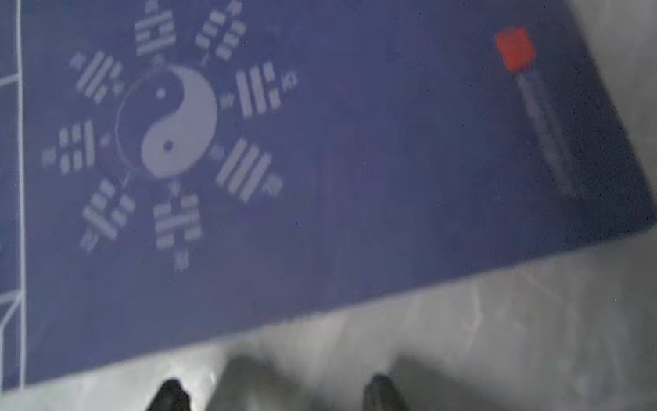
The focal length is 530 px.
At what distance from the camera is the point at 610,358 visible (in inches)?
4.14

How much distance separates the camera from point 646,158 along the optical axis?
110mm

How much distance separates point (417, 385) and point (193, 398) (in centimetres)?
4.3

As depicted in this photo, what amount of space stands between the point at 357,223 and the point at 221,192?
30 millimetres

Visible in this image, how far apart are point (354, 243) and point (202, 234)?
3.2 centimetres

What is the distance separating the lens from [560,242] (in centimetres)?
10.9

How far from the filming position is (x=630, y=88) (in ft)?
0.37

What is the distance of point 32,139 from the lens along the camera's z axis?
0.403 ft

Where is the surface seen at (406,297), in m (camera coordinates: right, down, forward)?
(0.014, 0.015, 0.110)

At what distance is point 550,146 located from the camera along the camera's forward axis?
4.37 inches

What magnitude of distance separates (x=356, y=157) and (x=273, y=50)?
0.03m

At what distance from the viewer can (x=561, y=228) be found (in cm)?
10.9

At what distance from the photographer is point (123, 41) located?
0.410 ft

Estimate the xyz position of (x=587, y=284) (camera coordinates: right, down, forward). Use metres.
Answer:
(0.047, 0.012, 0.107)

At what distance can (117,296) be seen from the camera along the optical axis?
11.5 cm

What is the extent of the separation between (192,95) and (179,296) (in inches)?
1.68

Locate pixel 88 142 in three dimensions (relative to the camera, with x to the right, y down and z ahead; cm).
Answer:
(-5.8, -1.5, 12.1)

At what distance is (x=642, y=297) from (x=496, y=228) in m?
0.03
